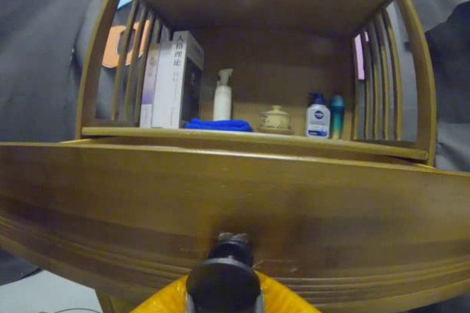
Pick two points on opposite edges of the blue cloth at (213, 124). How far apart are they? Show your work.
True size ≈ 13.7 cm
Opposite edges: (186, 123), (250, 126)
Size in pixels = √((250 - 186)² + (126 - 123)²) = 64 px
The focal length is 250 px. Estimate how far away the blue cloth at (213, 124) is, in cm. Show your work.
Depth = focal length × true size / size in pixels = 250 × 13.7 / 64 = 53.5 cm
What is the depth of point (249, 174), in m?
0.131
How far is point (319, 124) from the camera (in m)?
0.580
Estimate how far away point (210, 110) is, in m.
0.655
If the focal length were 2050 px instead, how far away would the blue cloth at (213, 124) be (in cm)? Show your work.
Depth = focal length × true size / size in pixels = 2050 × 13.7 / 64 = 438.8 cm
